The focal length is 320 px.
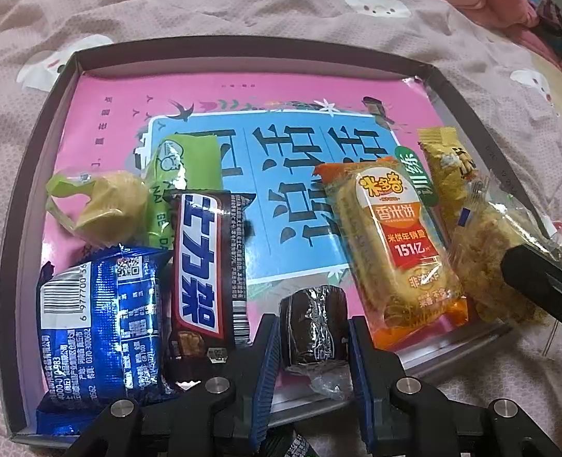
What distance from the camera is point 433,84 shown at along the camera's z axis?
246mm

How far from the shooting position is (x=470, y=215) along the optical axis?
13.7 cm

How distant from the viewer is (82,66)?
0.564 feet

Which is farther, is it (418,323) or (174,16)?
(174,16)

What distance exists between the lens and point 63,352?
0.087 meters

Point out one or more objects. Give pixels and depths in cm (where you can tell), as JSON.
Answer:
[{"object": "small dark foil candy", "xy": [314, 328], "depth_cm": 10.6}, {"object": "chocolate bar", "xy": [207, 271], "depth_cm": 11.8}, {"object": "pink book", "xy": [246, 105], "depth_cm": 20.0}, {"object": "tray", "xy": [20, 219]}, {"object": "orange rice cracker pack", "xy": [391, 250], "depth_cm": 13.5}, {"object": "blue packet", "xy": [101, 328], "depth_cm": 9.5}]

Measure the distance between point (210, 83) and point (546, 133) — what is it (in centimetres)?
37.5

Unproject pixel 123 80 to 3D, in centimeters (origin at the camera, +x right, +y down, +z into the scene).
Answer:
(-11.3, -10.4, 18.9)

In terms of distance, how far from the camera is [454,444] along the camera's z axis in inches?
1.97

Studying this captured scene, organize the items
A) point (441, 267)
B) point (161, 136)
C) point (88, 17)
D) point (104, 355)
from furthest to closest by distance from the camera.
point (88, 17)
point (161, 136)
point (441, 267)
point (104, 355)

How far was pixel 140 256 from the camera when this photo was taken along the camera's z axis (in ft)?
0.369

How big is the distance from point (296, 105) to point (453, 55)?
0.244 metres

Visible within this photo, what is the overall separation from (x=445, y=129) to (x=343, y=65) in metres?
0.109

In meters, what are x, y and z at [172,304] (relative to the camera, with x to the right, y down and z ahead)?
(-0.041, 0.028, 0.113)

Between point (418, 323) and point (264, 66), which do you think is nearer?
point (418, 323)

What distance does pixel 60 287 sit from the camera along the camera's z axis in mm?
96

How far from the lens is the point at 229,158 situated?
175 millimetres

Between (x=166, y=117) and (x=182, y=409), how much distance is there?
0.548 ft
